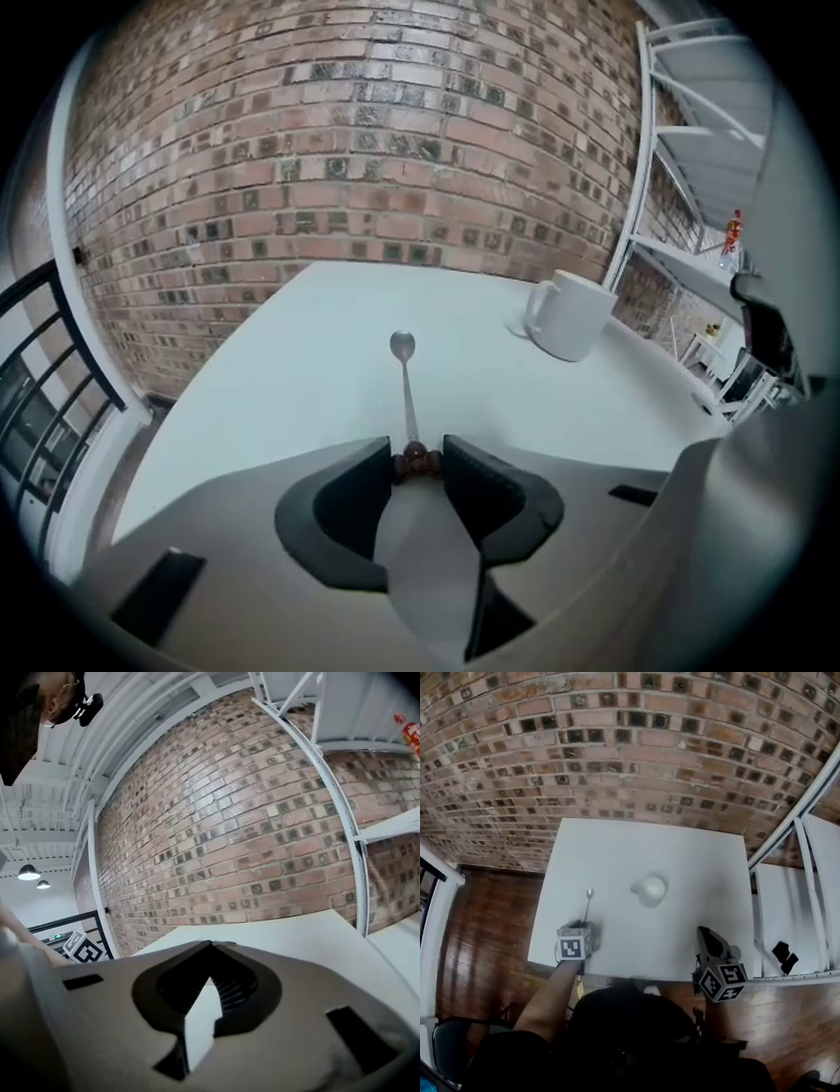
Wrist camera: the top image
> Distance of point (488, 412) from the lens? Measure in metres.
0.146
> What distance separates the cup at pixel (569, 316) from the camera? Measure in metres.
0.187
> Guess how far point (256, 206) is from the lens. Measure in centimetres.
33.5
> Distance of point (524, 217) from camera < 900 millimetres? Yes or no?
yes
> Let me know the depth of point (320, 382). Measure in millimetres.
149
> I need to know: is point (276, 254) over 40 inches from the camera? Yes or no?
no
